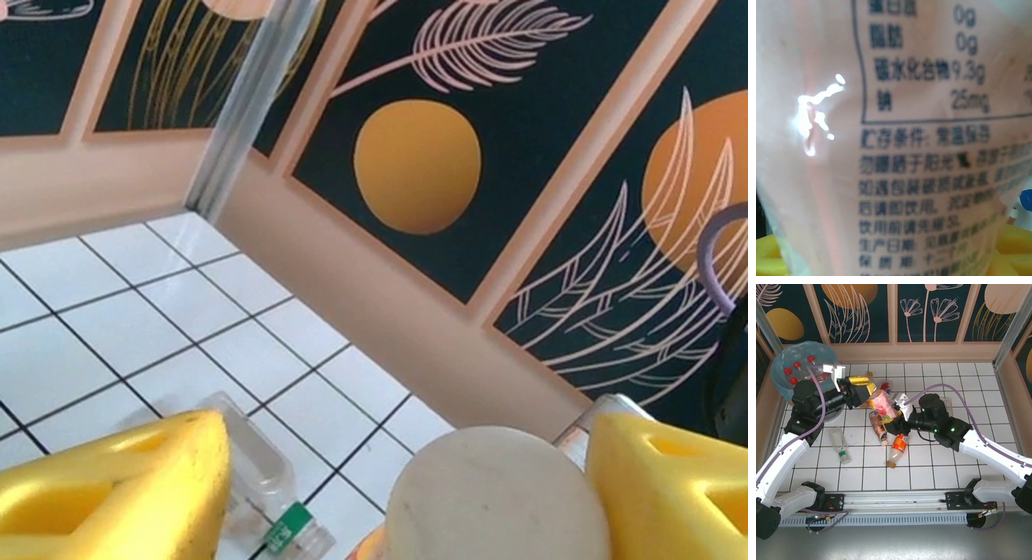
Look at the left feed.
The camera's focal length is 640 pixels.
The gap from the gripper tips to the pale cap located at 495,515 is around 18 millimeters.
